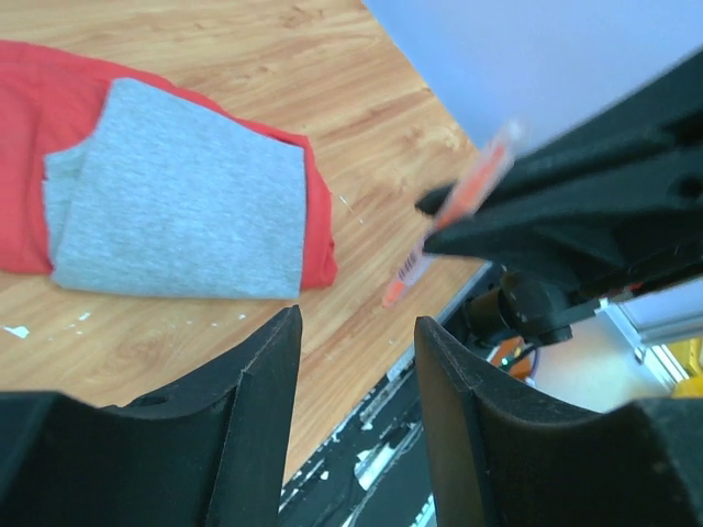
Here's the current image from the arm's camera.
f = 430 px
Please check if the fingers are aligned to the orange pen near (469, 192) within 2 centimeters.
no
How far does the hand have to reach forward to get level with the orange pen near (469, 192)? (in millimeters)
24 millimeters from the fingertips.
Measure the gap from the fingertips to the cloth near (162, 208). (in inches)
The gap is 10.8 inches.
